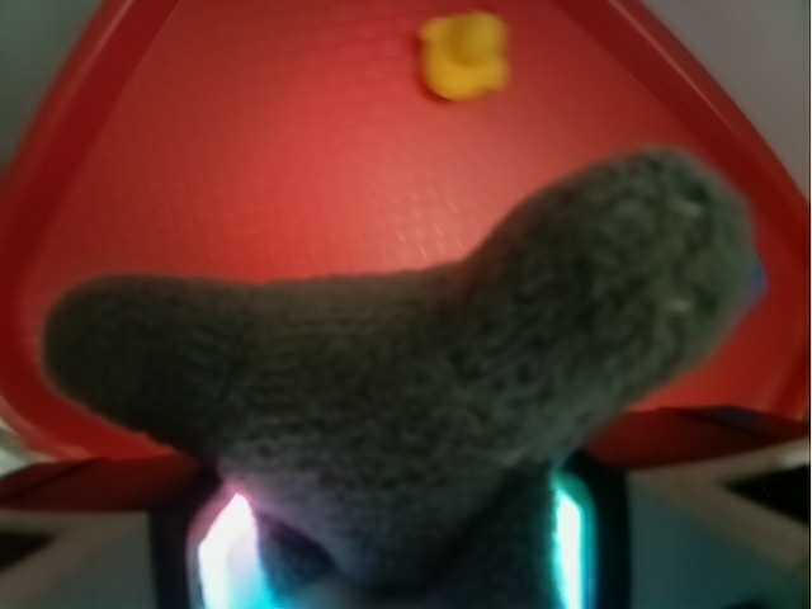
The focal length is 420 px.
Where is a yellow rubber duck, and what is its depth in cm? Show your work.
Pixel: (463, 45)
Edge pixels: (421, 58), (504, 54)
Span in pixels = √((504 - 421)² + (58 - 54)²) = 83 px
Physical span ≈ 3.6 cm
Distance from the camera = focal length · physical span / span in pixels = 420 · 3.6 / 83 = 18.2 cm
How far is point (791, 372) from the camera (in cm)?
24.2
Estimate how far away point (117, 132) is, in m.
0.161
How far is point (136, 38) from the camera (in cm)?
15.3
